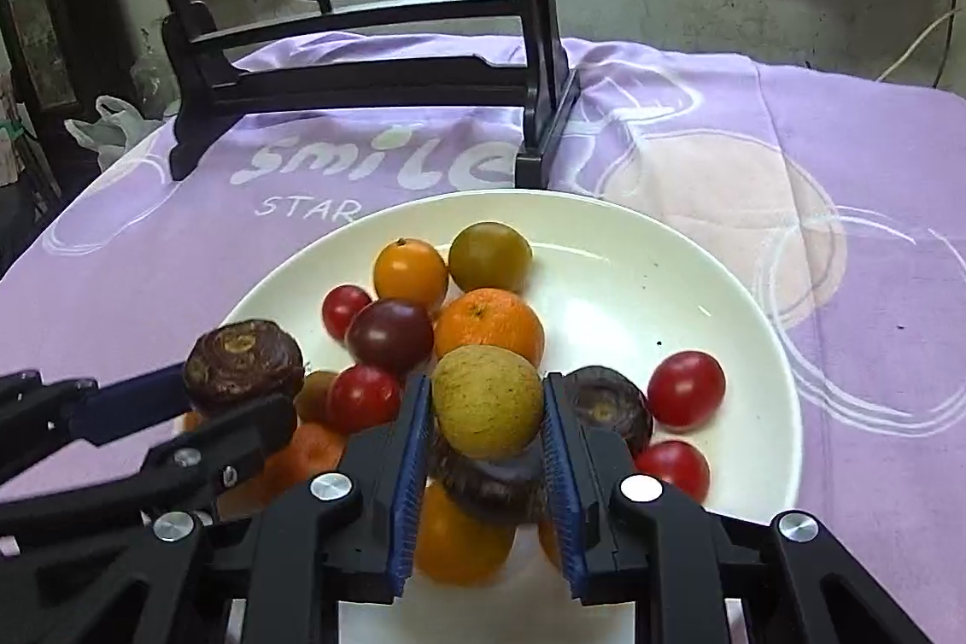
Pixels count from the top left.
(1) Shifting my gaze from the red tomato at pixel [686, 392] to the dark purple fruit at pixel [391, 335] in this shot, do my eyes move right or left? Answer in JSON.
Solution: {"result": "left"}
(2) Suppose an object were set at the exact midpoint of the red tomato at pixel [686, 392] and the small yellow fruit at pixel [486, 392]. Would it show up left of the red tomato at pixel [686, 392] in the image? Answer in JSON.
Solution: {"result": "yes"}
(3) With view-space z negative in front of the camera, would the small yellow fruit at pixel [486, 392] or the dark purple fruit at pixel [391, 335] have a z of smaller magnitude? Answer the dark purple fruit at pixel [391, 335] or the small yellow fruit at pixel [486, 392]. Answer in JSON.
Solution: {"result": "the small yellow fruit"}
